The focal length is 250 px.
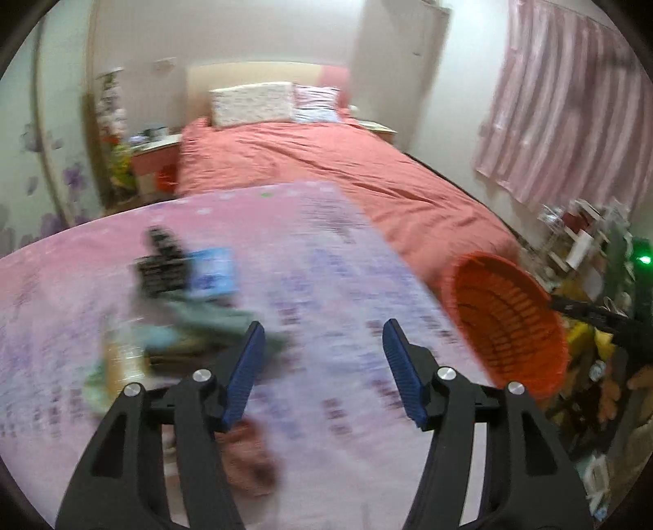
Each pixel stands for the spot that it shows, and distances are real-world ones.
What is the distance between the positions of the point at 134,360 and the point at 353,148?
1.601 meters

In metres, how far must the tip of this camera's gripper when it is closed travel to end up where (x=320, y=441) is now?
0.110

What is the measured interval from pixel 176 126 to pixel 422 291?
2220 millimetres

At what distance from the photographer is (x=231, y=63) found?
1409 mm

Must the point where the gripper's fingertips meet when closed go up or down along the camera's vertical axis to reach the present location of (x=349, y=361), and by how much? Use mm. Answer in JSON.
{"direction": "down", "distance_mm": 53}

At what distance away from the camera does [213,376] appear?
0.224 ft

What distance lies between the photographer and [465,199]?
3.796 feet

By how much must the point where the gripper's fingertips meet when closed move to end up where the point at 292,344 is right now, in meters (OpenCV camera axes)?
(-0.030, 0.039, 0.097)

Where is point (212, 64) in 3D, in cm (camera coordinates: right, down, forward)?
(-88.5, -159.6, 134.5)

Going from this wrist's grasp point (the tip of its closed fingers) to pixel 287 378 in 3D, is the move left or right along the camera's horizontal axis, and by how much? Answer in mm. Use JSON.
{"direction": "left", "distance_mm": 32}

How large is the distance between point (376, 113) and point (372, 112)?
5.3 centimetres

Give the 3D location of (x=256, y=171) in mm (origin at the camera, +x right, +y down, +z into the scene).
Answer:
(-309, -428, 1048)

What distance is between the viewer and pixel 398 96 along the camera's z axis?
7.501 ft

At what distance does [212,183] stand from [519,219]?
2.535 meters

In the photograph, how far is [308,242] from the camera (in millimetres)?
337

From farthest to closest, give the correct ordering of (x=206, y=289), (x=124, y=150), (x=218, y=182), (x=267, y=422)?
1. (x=124, y=150)
2. (x=218, y=182)
3. (x=206, y=289)
4. (x=267, y=422)

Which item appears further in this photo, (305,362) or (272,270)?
(272,270)

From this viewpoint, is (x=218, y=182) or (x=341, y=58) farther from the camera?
(x=341, y=58)

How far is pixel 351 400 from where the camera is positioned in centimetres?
19.3

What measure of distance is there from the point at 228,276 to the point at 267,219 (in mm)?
140

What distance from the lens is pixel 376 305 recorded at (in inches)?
10.74

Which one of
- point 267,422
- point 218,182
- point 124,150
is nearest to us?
point 267,422

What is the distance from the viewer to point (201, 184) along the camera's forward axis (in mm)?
967

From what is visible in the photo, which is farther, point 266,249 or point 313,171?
point 313,171

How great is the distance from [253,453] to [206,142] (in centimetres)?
162.1

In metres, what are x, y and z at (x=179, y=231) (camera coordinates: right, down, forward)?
(-0.214, -0.051, 0.323)

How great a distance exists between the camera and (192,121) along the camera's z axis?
5.117 ft
